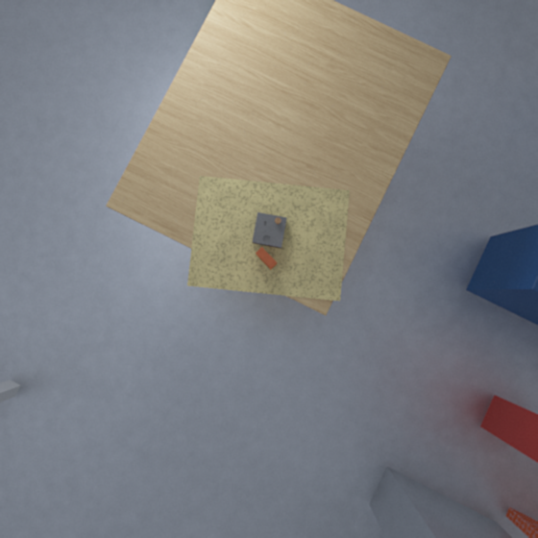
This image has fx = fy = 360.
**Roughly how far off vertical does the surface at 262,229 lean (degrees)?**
approximately 88 deg

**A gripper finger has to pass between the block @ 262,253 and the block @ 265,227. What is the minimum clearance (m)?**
approximately 0.013 metres

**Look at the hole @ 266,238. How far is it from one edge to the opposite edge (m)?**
approximately 0.023 metres

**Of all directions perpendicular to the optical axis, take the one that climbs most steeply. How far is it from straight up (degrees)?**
approximately 86 deg

